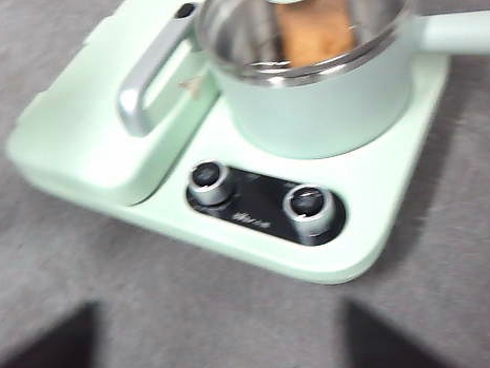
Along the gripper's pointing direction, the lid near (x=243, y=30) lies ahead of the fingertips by 30.7 centimetres.
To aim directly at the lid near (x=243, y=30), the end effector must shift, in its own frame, up.
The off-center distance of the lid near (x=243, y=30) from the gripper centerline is 2.1 centimetres right.
